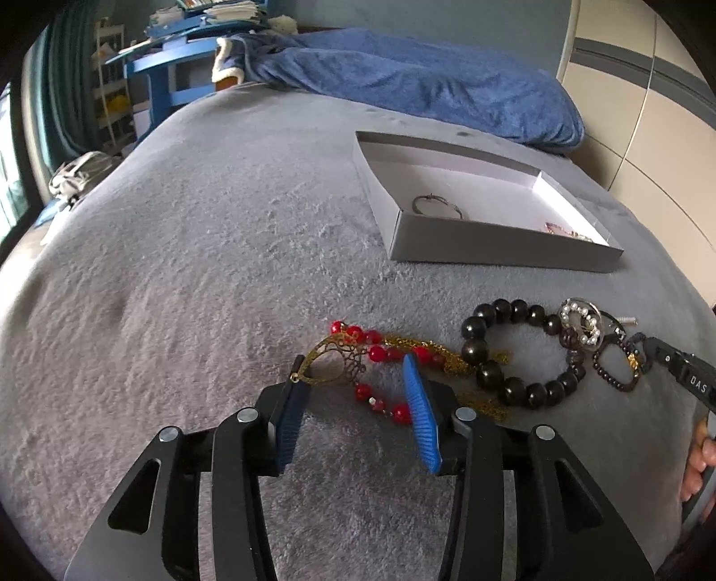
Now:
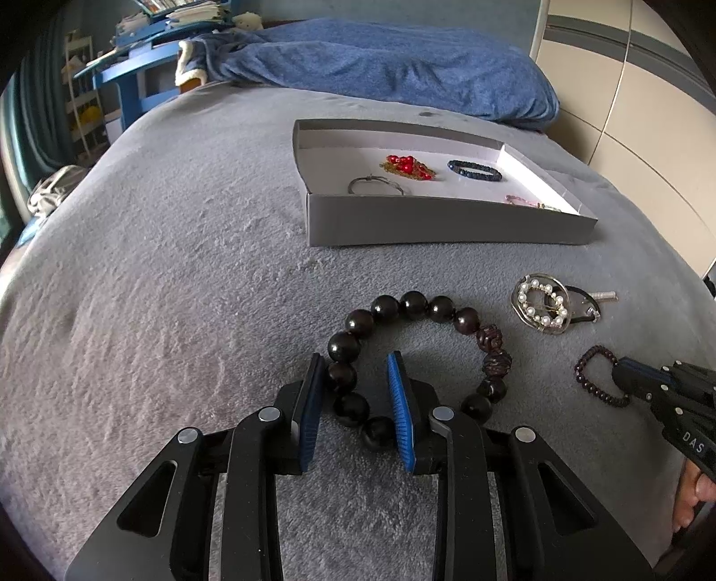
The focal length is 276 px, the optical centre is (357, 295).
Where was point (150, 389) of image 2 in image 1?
[234, 391]
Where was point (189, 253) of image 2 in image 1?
[263, 252]
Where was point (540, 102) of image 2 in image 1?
[566, 127]
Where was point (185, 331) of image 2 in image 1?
[271, 333]
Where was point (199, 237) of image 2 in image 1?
[271, 237]
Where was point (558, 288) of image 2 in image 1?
[592, 311]
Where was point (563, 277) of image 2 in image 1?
[594, 302]
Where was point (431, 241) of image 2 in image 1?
[491, 262]
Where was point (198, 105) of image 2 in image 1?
[239, 103]
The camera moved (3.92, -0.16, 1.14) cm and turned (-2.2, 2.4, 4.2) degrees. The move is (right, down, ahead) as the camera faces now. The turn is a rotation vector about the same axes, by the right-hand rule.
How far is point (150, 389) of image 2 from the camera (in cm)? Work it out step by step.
Same point in image 1: (234, 391)
Lens distortion: too large to triangulate
Depth ≈ 9.4 cm
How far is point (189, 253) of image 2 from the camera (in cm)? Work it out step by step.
Same point in image 1: (263, 252)
Lens distortion: too large to triangulate
Depth ≈ 15.2 cm
